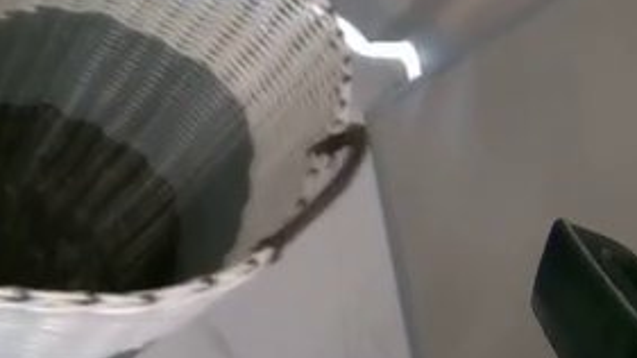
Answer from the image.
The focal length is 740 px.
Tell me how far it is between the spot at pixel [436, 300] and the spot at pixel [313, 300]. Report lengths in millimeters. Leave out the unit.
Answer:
221
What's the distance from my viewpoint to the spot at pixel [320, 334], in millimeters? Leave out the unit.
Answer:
1142
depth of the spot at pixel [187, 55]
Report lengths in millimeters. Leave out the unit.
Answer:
794
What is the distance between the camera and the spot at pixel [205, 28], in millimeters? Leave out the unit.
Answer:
773
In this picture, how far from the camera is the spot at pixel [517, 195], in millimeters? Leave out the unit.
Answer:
1222
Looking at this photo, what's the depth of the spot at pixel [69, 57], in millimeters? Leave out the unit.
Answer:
767
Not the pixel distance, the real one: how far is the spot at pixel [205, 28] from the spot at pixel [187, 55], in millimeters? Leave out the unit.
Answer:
39
